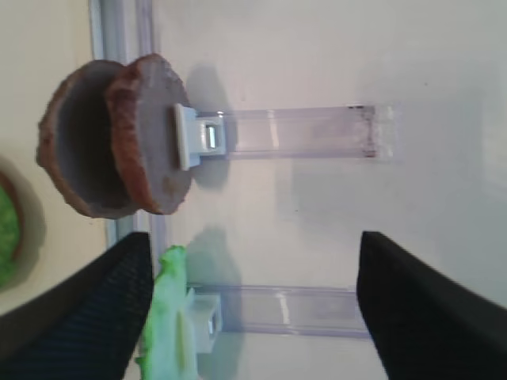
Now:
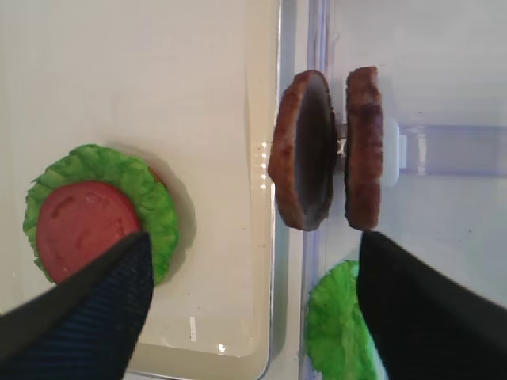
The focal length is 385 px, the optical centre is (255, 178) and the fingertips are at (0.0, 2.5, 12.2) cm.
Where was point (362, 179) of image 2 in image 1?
[124, 163]
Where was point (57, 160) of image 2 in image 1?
out of view
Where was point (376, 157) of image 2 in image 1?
[129, 140]
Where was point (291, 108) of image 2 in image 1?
[56, 97]
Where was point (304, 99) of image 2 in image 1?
[75, 88]
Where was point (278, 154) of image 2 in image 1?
[42, 143]
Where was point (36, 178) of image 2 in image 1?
out of view
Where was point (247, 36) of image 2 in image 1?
[76, 32]
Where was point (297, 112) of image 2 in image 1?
[61, 101]
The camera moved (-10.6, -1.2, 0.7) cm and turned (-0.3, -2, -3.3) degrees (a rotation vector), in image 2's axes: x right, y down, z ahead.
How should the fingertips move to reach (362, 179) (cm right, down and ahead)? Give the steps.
In image 1: (124, 163)
Lens distortion: small
Corrected for the turn = (124, 163) rotated by (0.3, 2, 3.3) degrees = (140, 154)
Disparity in x = 140 - 362 = -222 px
Pixels from centre = 140 - 255 = -115 px
Depth = (focal length × move right - pixels from centre × move ahead) / disparity = (385 × (-10.6) - (-115) × 0.7) / (-222) = (-4081 - (-80.5)) / (-222) = -4000.5 / (-222) = 18.0 cm
Right of the camera = (x - centre x) × depth / focal length = (362 - 255) × 18.0 / 385 = 5.0 cm
Down from the camera = (y - centre y) × depth / focal length = (179 - 178) × 18.0 / 385 = 0.0 cm
Offset = (right, down, depth) - fingertips = (5.0, 0.0, 18.0) - (0.0, 2.5, 12.2) = (5.0, -2.5, 5.8) cm
Would the fingertips close on that exact spot? no
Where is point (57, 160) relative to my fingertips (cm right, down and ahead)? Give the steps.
In image 1: out of view, so can't triangulate
Estimated depth ≈ 31.8 cm
Right of the camera ≈ -16.2 cm
Down from the camera ≈ -1.4 cm
Offset = (right, down, depth) - fingertips = (-16.2, -1.4, 31.8) - (0.0, 2.5, 12.2) = (-16.2, -3.9, 19.6) cm
Would the fingertips close on that exact spot? no
